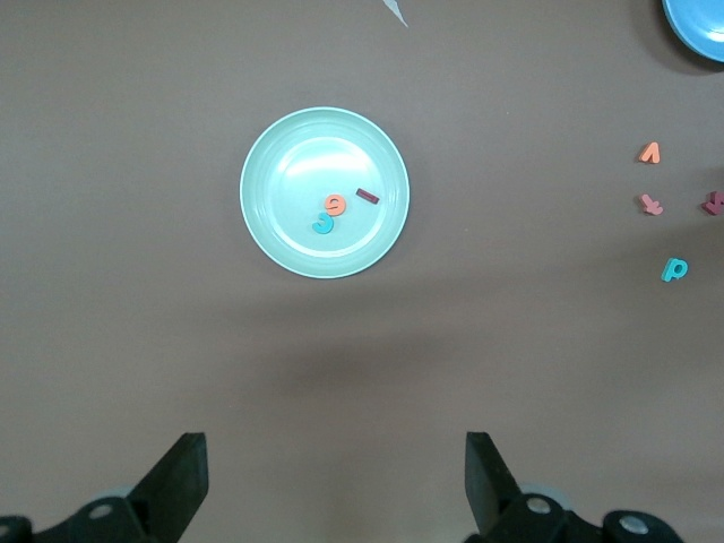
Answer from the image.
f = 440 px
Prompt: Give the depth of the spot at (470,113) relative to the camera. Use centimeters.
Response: The camera is 53 cm from the spot at (470,113).

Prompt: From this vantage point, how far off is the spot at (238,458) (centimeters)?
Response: Roughly 59 cm from the viewpoint.

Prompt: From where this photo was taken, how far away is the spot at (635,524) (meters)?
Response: Maybe 0.09 m.

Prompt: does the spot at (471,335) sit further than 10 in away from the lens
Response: Yes.

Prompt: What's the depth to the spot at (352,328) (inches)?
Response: Looks like 22 in.

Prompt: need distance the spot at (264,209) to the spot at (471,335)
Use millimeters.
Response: Around 307 mm.

